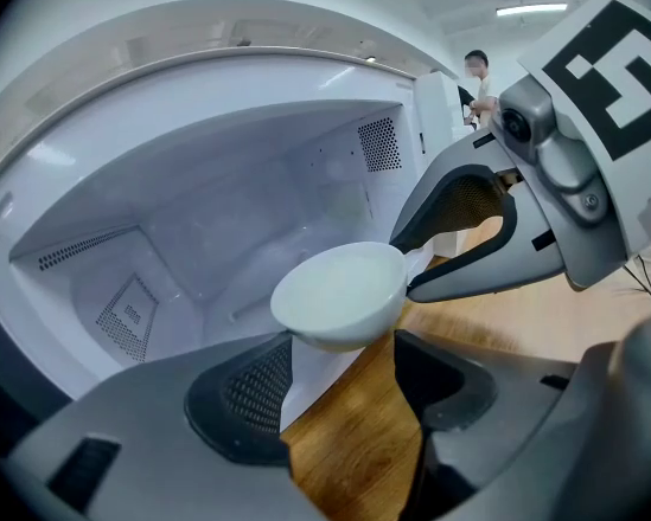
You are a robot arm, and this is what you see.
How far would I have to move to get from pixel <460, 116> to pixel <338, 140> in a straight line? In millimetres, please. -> 168 mm
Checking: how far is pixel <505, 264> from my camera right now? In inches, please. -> 2.5 in
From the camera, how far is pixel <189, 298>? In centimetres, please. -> 26.2 cm
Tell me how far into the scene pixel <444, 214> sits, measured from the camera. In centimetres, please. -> 11.4 cm
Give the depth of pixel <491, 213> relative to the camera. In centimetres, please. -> 10.1 cm
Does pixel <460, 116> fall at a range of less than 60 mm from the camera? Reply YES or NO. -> NO
